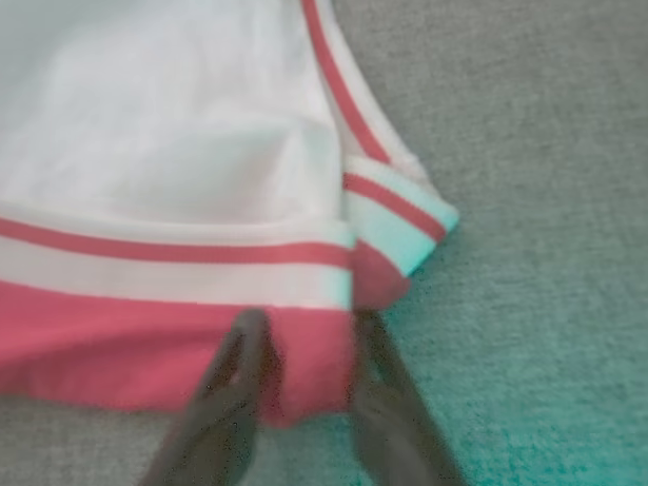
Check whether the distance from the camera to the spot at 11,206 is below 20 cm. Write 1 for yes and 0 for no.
1

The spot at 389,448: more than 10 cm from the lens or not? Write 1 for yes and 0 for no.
0

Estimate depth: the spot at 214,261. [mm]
101 mm

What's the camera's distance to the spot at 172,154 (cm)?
10.7 cm

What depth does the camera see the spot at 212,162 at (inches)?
4.2 in

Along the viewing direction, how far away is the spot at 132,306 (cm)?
10.1 cm

